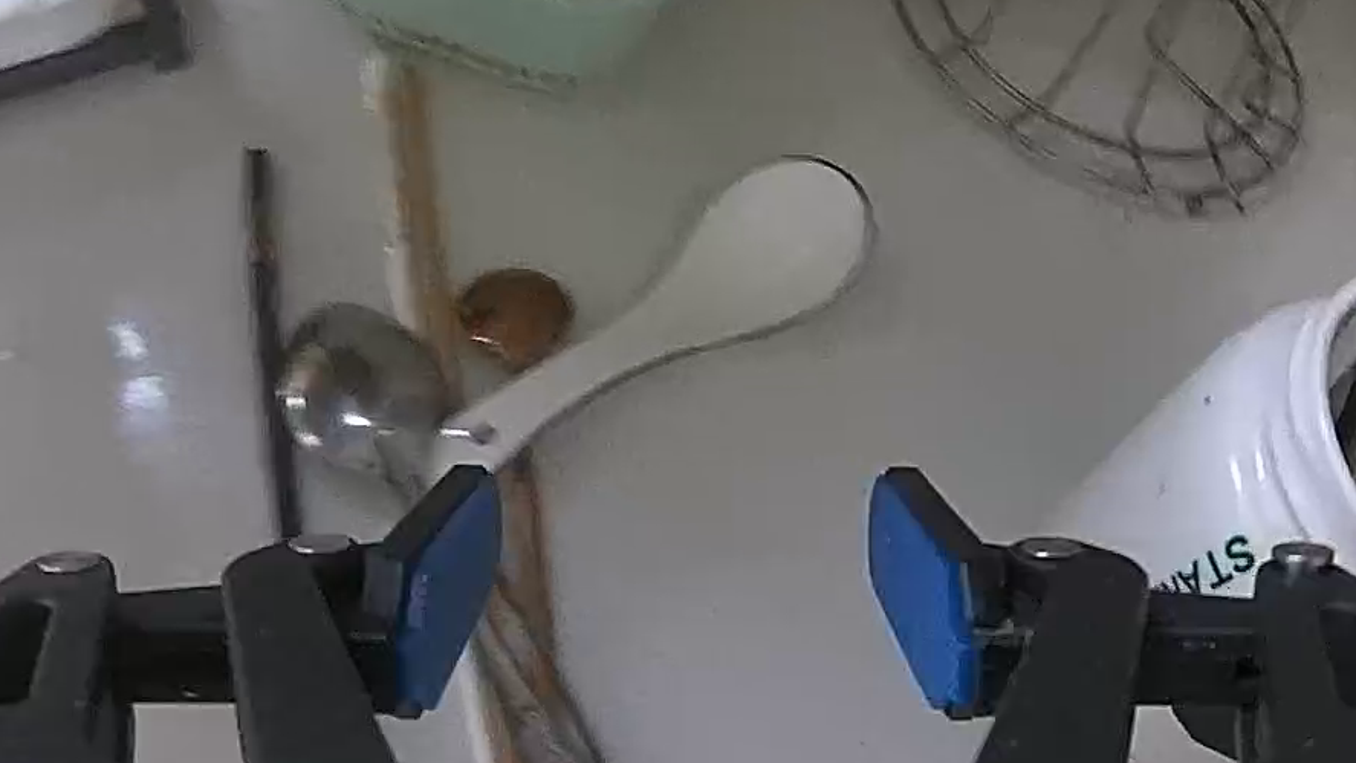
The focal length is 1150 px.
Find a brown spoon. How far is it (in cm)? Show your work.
Position in the image: (512, 312)
Edges: (477, 347), (556, 280)
Size in pixels = √((556 − 477)² + (347 − 280)²) = 104 px
Real size ≈ 2.8 cm
Depth = focal length × real size / size in pixels = 1150 × 2.8 / 104 = 31.0 cm
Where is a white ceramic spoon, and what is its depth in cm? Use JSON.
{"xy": [690, 305], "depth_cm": 30.9}
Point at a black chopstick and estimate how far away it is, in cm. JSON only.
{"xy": [265, 320], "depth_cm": 28.8}
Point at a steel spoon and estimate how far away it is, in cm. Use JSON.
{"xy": [360, 383], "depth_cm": 28.2}
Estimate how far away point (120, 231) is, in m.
0.298
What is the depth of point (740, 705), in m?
0.250
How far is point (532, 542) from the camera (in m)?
0.265
